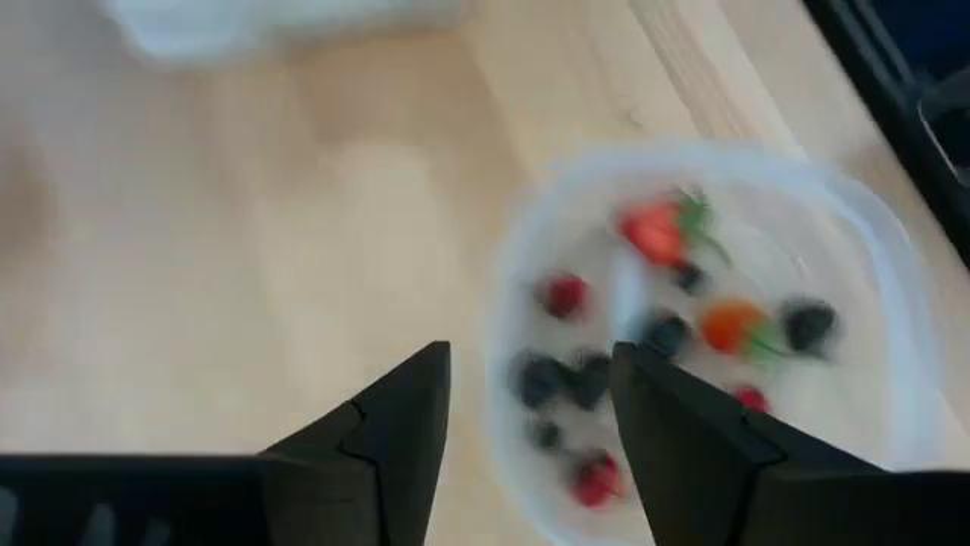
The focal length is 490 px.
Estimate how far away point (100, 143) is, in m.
0.250
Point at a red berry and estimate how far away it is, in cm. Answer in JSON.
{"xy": [564, 288], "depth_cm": 23.2}
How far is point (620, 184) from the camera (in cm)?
24.6
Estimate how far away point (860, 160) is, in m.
0.248
